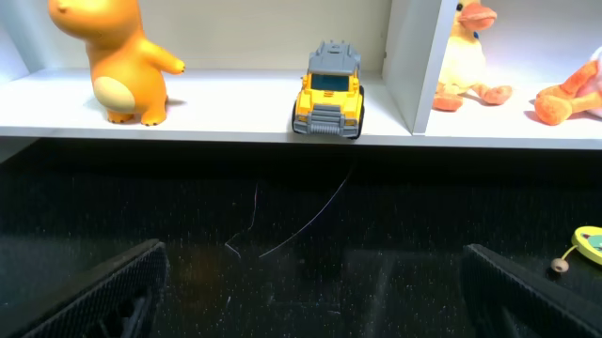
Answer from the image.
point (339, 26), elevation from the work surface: 156 mm
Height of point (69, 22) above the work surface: 193 mm
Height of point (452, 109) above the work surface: 95 mm
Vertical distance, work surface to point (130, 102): 121 mm
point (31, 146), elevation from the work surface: 0 mm
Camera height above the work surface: 231 mm
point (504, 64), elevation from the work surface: 113 mm
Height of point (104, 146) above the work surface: 0 mm
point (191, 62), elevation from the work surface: 105 mm
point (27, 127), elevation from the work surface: 89 mm
